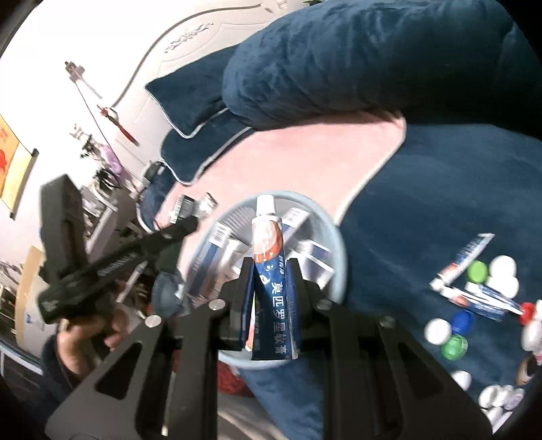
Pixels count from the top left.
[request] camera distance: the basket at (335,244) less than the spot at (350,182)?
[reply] Yes
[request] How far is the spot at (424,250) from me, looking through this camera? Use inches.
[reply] Roughly 8.6in from the viewpoint.
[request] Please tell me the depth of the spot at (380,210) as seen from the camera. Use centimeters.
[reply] About 29.0cm.
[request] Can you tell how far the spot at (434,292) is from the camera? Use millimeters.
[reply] Close to 180mm.
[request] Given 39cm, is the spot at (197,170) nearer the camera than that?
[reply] No
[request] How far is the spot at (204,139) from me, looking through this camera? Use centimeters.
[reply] It's roughly 68.2cm from the lens.
